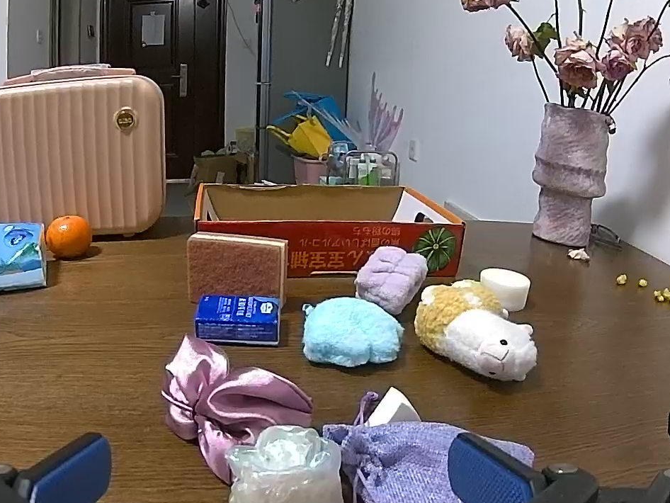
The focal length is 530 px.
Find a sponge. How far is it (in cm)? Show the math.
Position in the image: (222, 263)
Edges: (187, 268), (286, 268)
Size in pixels = 286 − 187 = 99 px
Physical size ≈ 10.3 cm
Depth = focal length × physical size / size in pixels = 530 × 10.3 / 99 = 55.1 cm
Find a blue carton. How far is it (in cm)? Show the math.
Position in the image: (239, 321)
Edges: (195, 318), (279, 321)
Size in pixels = √((279 − 195)² + (321 − 318)²) = 84 px
Physical size ≈ 7.4 cm
Depth = focal length × physical size / size in pixels = 530 × 7.4 / 84 = 46.7 cm
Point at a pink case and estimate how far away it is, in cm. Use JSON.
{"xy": [57, 142], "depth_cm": 67.0}
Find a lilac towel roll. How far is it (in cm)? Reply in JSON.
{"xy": [392, 276], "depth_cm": 52.6}
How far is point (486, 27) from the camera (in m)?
1.396
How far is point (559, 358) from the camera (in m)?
0.460
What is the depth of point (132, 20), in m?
4.242
